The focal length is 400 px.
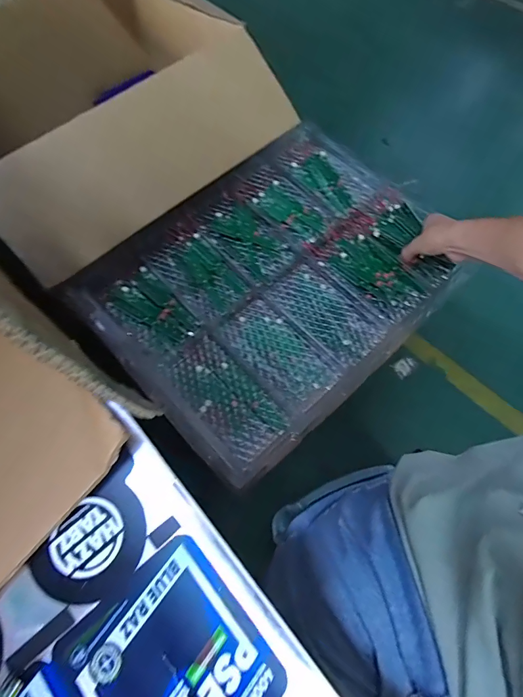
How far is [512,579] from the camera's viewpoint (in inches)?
12.44

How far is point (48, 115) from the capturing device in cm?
100.9

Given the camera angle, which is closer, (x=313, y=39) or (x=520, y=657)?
(x=520, y=657)

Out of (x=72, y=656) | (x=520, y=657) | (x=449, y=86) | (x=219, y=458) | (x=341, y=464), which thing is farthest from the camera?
(x=449, y=86)

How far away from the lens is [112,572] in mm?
234

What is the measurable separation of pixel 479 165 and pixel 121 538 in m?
1.942

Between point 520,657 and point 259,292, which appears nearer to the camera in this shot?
point 520,657

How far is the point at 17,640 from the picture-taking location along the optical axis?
224mm

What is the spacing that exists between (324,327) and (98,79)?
902 mm

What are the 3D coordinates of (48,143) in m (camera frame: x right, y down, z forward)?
(-0.308, -0.298, 0.583)

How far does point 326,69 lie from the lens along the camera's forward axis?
1.756 metres

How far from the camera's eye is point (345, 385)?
60.4cm

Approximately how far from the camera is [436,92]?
1645 mm

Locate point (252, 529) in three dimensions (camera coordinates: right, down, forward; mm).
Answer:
(-22, 449, 997)

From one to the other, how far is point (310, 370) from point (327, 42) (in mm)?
1775

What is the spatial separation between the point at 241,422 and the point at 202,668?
1.180 feet

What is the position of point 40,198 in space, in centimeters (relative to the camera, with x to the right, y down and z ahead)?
(-31.7, -21.5, 57.6)

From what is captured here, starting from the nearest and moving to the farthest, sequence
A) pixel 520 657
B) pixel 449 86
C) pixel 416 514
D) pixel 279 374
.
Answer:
pixel 520 657 < pixel 416 514 < pixel 279 374 < pixel 449 86

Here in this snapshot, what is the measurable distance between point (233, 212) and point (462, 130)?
1.427 m

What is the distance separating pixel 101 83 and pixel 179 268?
2.290ft

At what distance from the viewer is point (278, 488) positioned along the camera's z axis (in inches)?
43.06

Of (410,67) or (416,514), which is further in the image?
(410,67)

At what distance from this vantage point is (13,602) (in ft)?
0.755
